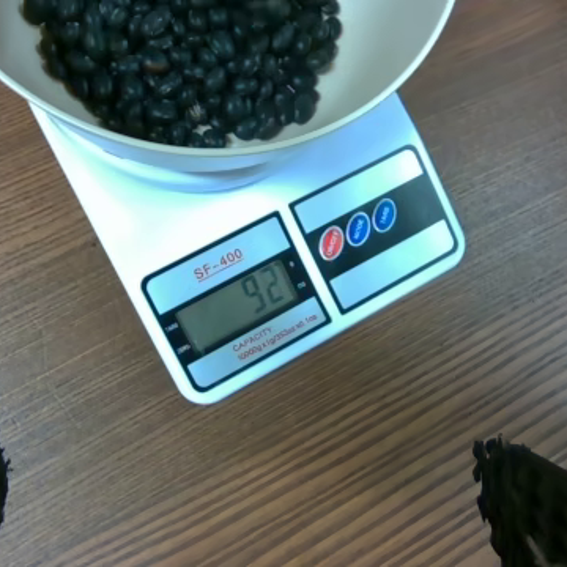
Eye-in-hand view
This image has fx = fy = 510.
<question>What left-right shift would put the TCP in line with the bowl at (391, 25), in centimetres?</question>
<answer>Right: 4.9 centimetres.</answer>
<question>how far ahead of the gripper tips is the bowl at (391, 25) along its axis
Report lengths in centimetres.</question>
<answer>13.4 centimetres.</answer>
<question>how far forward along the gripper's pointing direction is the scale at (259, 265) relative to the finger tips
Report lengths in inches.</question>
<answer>5.3 inches.</answer>
